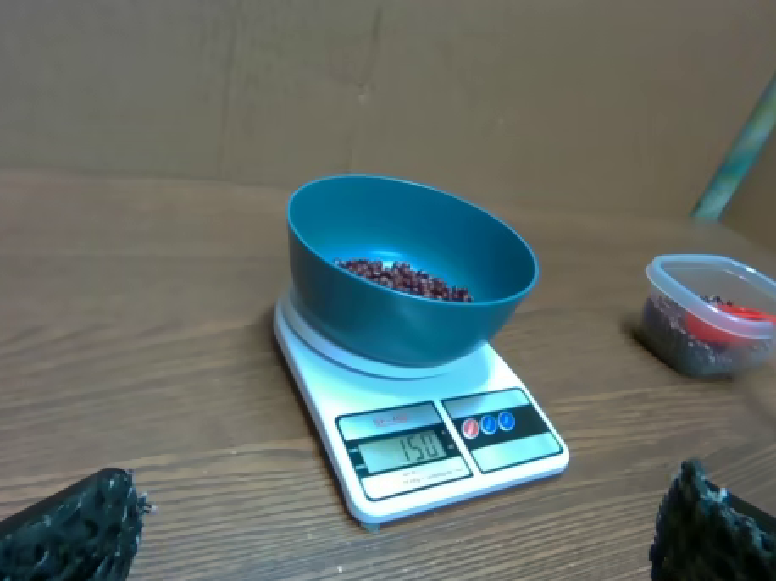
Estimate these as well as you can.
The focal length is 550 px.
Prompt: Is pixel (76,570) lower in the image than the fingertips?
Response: Yes.

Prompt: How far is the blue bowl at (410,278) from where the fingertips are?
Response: 338 mm.

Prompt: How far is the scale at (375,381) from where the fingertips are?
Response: 253 mm.

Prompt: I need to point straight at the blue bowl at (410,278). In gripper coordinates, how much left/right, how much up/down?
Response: 2 mm right, 97 mm down.

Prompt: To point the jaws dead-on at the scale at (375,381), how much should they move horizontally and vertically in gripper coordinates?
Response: 21 mm left, 123 mm down.

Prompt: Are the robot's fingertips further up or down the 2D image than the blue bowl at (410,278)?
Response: Down.

